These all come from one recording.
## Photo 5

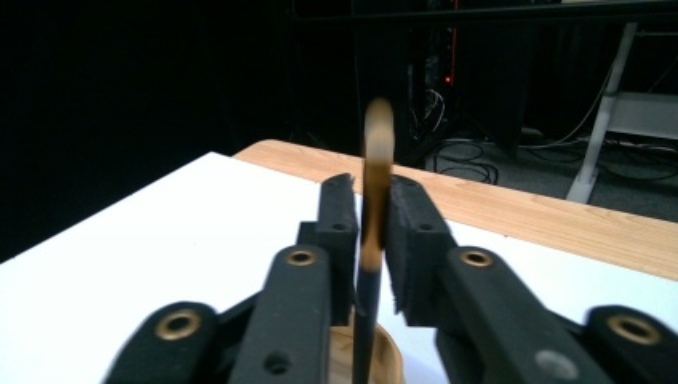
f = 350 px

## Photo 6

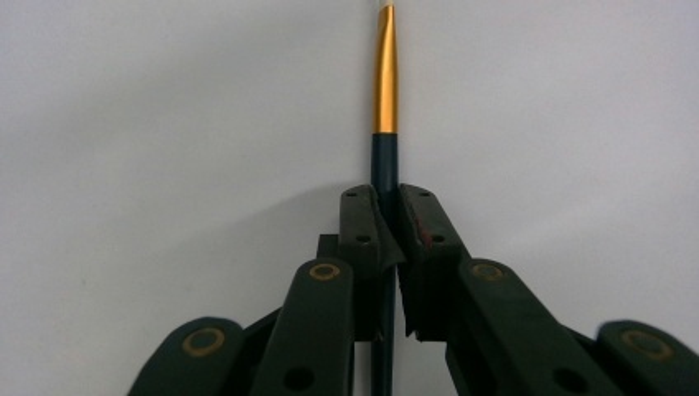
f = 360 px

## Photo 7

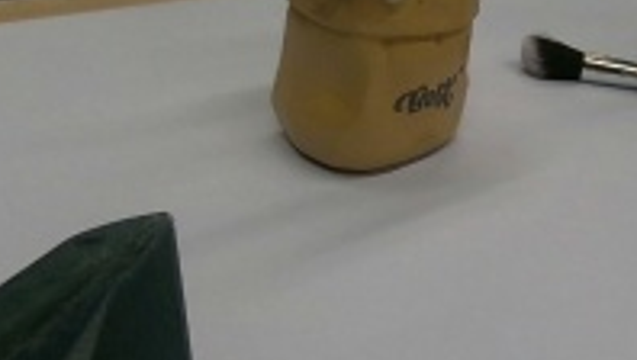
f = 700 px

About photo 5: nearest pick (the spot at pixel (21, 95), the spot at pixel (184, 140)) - The spot at pixel (21, 95)
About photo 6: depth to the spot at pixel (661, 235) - 10.9 centimeters
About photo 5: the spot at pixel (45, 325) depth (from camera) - 26.5 centimeters
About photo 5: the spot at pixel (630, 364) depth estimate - 4.8 centimeters
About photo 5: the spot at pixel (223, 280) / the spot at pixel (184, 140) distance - 103.6 centimeters
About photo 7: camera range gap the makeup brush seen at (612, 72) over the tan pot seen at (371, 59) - 10.5 centimeters
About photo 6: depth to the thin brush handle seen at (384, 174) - 10.2 centimeters
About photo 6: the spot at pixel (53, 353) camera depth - 10.8 centimeters
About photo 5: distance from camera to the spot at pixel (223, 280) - 28.0 centimeters
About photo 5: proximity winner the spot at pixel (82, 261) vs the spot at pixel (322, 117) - The spot at pixel (82, 261)
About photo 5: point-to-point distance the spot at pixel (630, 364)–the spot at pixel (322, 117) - 142.8 centimeters
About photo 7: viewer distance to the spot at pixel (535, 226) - 26.2 centimeters
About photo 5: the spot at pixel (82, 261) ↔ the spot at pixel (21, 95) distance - 77.0 centimeters
